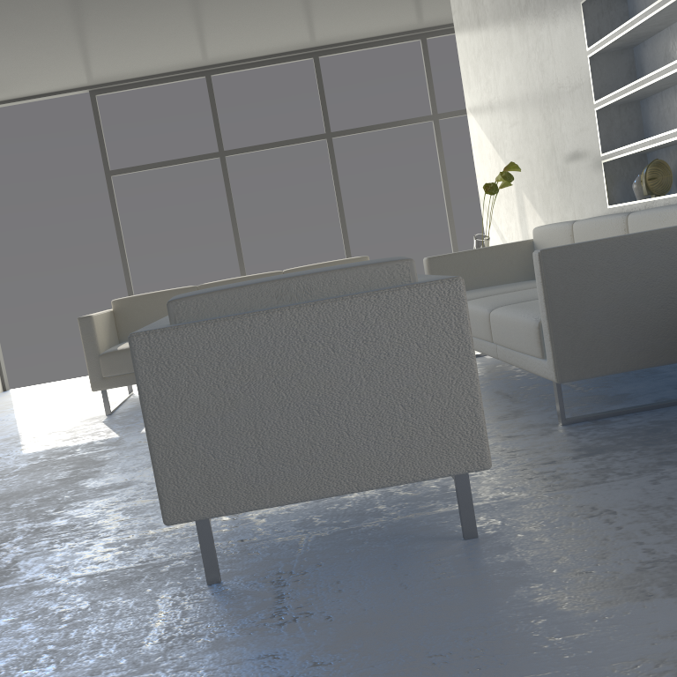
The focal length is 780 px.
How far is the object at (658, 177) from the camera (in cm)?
353.6
